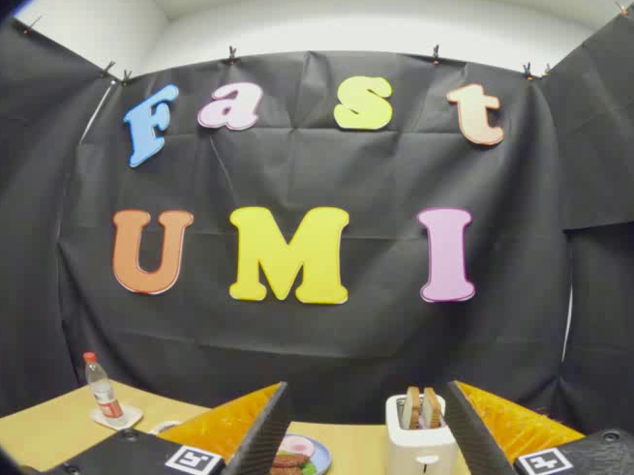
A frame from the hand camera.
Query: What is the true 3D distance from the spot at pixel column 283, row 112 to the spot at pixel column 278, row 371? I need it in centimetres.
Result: 93.9
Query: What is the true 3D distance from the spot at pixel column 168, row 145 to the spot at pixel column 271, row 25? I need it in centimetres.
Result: 81.1
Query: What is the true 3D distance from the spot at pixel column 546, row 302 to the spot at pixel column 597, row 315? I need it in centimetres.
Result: 17.2
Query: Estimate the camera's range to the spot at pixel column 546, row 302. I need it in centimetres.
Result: 68.8
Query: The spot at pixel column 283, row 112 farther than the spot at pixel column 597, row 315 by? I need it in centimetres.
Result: 45.8
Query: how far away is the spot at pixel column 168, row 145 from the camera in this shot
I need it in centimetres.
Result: 100.5
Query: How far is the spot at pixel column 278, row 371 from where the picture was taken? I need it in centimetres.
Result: 80.8
